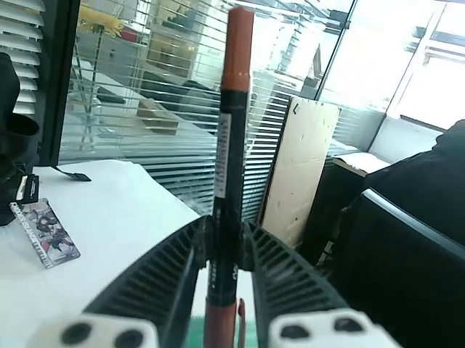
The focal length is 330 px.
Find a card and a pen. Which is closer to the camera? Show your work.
Card: pixel (44, 228), depth ≈ 43.0 cm
Pen: pixel (229, 145), depth ≈ 12.4 cm
Compare the depths: 12.4 < 43.0
Closer: pen
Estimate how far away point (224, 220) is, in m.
0.129
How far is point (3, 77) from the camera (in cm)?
40.5
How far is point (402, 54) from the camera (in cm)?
179.7
